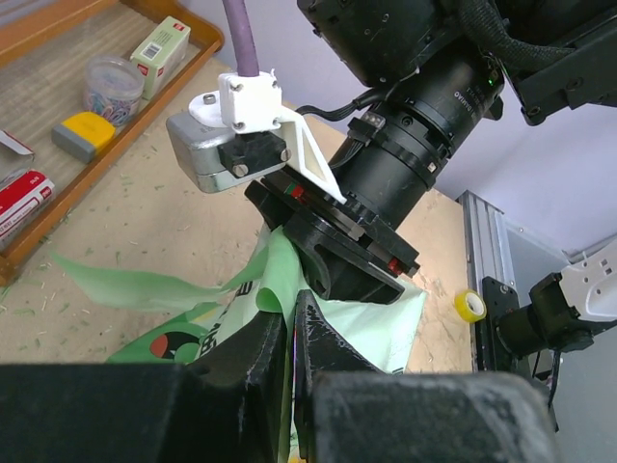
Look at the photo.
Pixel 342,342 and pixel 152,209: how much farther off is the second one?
~32.2 centimetres
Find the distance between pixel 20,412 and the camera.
~3.1 centimetres
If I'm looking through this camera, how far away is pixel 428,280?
~56.5 centimetres
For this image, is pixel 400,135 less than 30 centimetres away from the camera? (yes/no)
yes
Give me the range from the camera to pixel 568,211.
~73.5 centimetres
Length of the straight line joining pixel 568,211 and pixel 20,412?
~88.3 centimetres
